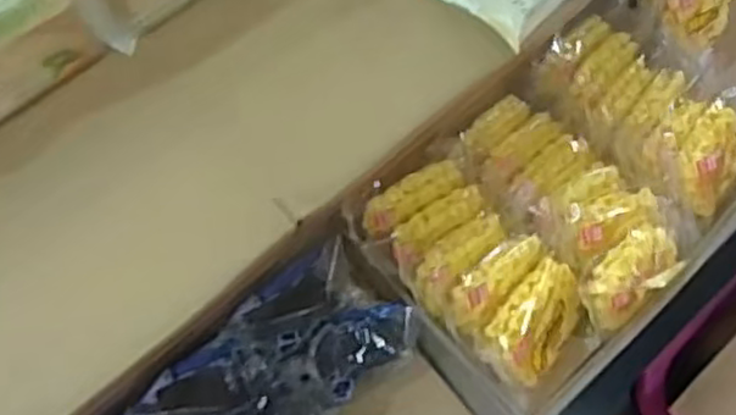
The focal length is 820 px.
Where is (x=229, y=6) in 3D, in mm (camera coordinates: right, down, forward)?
(-90, -133, 545)

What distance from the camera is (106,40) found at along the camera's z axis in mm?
526

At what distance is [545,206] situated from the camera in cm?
59.7

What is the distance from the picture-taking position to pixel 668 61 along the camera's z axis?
63.7 centimetres

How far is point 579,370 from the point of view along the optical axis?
611mm

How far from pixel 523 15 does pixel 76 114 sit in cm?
28.4

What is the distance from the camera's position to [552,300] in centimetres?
56.5

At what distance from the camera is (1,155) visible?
0.52 metres

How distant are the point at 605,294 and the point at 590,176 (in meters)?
0.09

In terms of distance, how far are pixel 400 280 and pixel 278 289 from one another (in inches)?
3.28

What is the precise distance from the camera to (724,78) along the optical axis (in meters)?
0.63

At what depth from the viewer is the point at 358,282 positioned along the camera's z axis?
0.64 m

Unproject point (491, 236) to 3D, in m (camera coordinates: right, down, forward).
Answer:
(0.090, 0.020, 0.591)

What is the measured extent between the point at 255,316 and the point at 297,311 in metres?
0.03

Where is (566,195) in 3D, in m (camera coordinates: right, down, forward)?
(0.148, -0.009, 0.599)

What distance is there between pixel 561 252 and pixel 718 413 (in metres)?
0.26

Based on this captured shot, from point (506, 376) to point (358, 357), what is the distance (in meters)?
0.10

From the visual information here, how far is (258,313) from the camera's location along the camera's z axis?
58.5 cm
